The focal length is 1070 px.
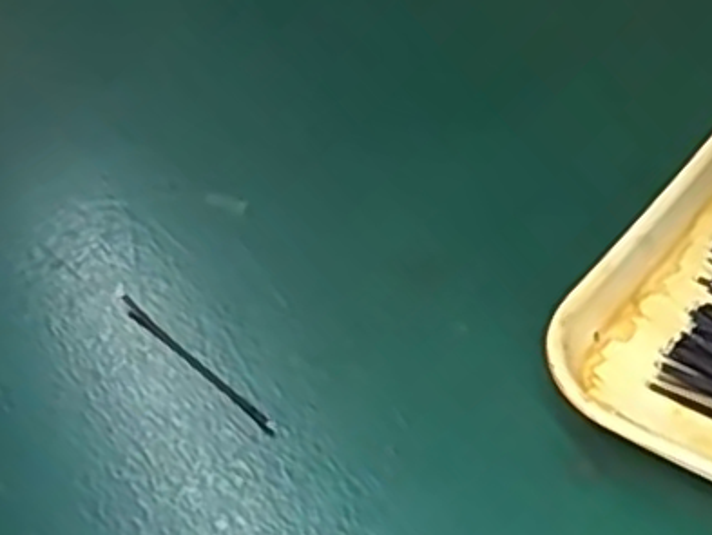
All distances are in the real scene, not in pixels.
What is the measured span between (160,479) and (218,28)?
2.056 feet

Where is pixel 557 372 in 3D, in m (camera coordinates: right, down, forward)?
(0.074, 0.039, 0.387)

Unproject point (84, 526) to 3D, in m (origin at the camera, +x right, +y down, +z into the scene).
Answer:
(-0.093, 0.091, 0.391)

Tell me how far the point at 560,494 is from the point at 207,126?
686 mm

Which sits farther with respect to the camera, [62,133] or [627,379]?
[62,133]

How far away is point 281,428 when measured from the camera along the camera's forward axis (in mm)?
411

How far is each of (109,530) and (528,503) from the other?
0.147 meters

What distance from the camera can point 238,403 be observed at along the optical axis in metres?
0.421

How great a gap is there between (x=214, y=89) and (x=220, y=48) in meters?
0.037

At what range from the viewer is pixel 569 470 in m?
0.383

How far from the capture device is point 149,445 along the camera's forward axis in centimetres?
41.1

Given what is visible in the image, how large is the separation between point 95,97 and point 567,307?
0.648 m

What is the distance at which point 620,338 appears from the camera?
0.425 metres

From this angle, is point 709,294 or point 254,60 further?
point 254,60

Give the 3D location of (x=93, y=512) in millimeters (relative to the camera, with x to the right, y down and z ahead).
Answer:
(-91, 87, 392)

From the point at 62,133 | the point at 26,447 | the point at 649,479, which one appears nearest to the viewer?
the point at 649,479

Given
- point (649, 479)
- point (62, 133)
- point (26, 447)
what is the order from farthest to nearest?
1. point (62, 133)
2. point (26, 447)
3. point (649, 479)

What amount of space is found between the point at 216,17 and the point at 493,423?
24.92 inches

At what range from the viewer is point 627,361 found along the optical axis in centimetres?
41.4

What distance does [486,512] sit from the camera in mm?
375

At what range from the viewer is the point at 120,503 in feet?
1.290

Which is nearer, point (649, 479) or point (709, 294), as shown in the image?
point (649, 479)

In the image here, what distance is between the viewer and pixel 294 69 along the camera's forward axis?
99.1 centimetres
